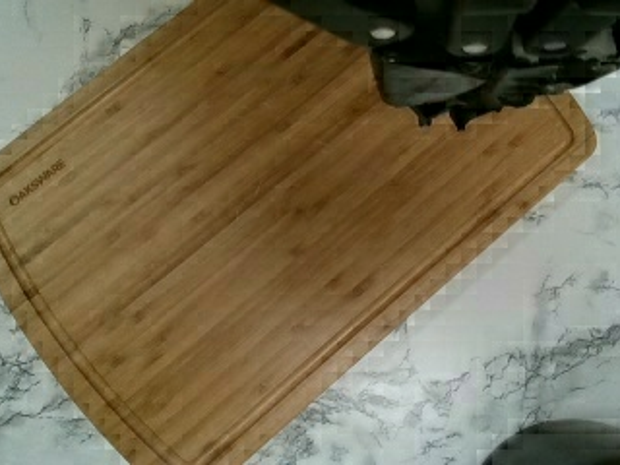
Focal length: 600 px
Can you tell how far the surface at (146, 181) is from the camera? Roughly is fine. -> Roughly 450 mm.
the camera and the surface at (80, 405) more than 760 mm apart? -> Nope.
Tell me if the surface at (272, 97) is beyond 300 mm from the camera. -> Yep.
What depth does the camera see the surface at (53, 264) at? Roughly is fine. -> Roughly 441 mm.
What's the range from the camera to the surface at (312, 198)? Roughly is fine. -> Roughly 439 mm.
